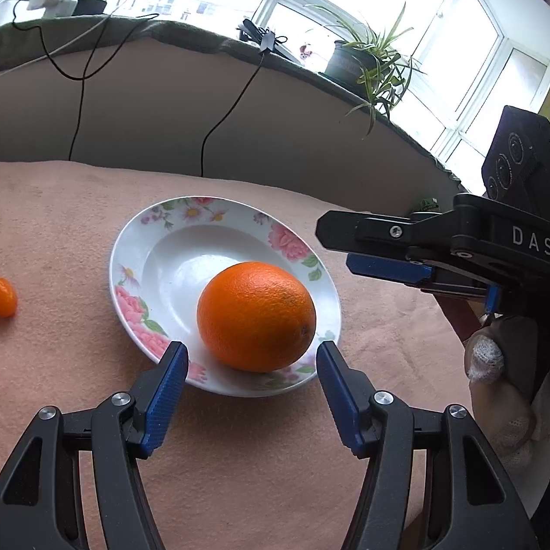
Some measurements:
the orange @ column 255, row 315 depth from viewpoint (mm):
127
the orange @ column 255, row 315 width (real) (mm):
66
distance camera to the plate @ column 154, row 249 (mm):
196
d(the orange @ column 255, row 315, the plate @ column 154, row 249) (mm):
111
